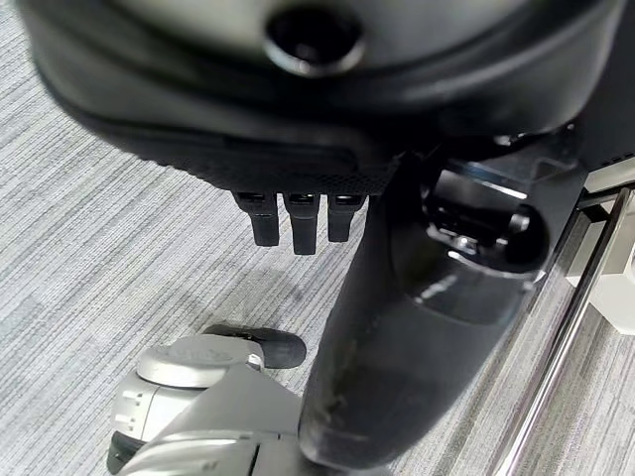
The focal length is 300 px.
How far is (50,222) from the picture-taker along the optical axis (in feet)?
1.678

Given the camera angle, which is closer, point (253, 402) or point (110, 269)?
point (253, 402)

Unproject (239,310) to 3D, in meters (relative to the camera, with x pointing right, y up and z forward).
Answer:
(-0.169, -0.109, 0.571)

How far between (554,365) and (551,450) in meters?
0.311

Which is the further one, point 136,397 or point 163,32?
point 136,397

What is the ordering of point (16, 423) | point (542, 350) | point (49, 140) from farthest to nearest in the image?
point (542, 350), point (49, 140), point (16, 423)

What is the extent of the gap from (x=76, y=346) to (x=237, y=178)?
594mm

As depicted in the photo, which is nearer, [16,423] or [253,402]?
[253,402]

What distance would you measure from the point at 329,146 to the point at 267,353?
0.503 m

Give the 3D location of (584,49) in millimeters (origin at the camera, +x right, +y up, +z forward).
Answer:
(40, 32, 46)

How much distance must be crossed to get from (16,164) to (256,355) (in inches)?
21.21

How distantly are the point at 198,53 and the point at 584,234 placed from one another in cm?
106.3

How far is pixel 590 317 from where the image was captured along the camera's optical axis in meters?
0.797

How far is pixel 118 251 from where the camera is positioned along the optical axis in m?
0.530

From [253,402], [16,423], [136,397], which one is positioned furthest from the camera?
[16,423]

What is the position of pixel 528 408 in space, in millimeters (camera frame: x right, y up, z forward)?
(347, -271, 534)

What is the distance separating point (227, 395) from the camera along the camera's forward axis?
0.198 metres

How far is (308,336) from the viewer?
60.0cm

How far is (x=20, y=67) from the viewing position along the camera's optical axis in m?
0.518

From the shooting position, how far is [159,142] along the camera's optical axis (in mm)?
60

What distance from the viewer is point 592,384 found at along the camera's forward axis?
766mm

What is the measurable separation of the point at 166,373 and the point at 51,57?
0.252m

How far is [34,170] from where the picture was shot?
51.3 centimetres
